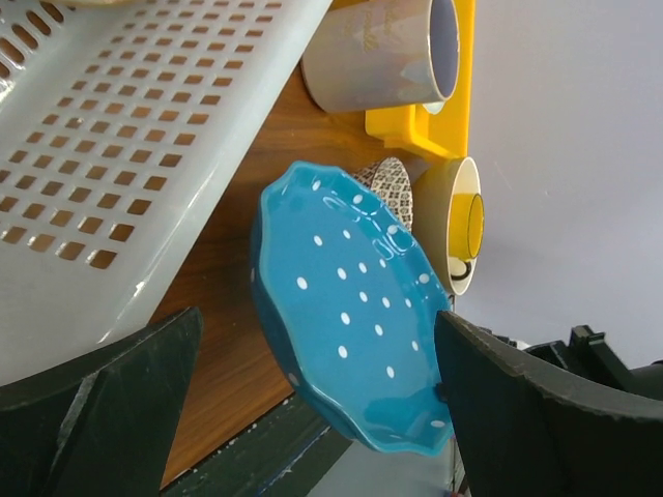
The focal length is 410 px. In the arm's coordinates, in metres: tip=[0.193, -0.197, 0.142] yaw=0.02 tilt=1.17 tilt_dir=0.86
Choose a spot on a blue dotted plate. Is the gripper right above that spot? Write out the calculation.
Blue dotted plate: pixel (348, 292)
Where the gripper would land: (109, 284)
Error right in the picture: about 0.102 m
Error up in the picture: about -0.011 m
Picture right, in the arm's axes = (cos(yaw), sin(yaw)) = (cos(0.02), sin(0.02)) = (1.000, 0.020)
Picture up, in the arm's axes = (-sin(yaw), cos(yaw)) = (-0.020, 1.000)
Move = error right * picture right + error up * picture up = 0.102 * (1.000, 0.020) + (-0.011) * (-0.020, 1.000) = (0.102, -0.009) m
Target = tip + move = (0.193, -0.197) + (0.102, -0.009) = (0.295, -0.206) m
Distance to move = sqrt(0.102^2 + (-0.009)^2) = 0.102 m
Lined up (within 0.02 m)? 0.102 >= 0.02, so no
